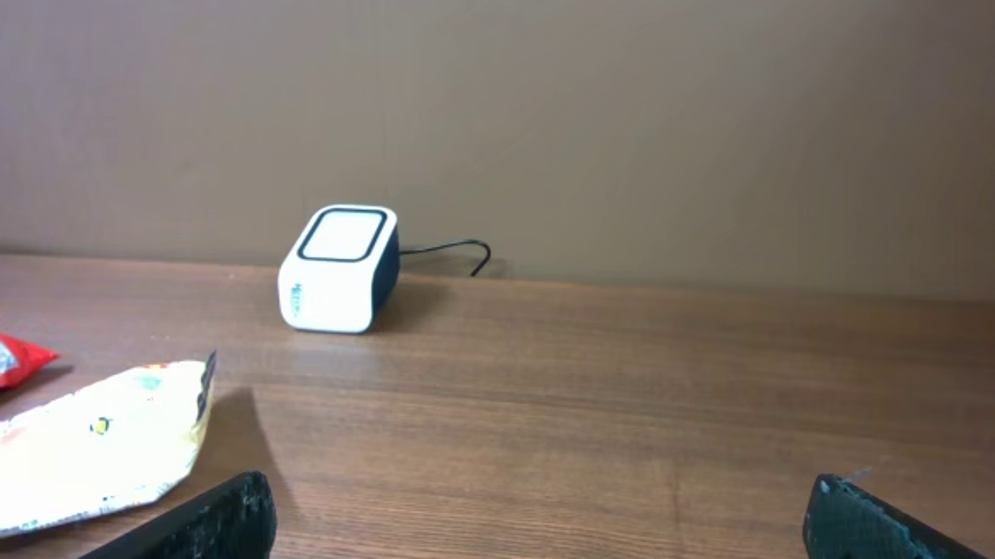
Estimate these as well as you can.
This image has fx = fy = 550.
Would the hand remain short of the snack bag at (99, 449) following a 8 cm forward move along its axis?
yes
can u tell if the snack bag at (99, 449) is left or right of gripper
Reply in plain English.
To grasp the snack bag at (99, 449), the jaws have to slide left.
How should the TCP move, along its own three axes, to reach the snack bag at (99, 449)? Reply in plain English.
Measured from the fingertips in the end effector's frame, the snack bag at (99, 449) lies 25.0 cm left, 13.6 cm down and 17.2 cm forward.
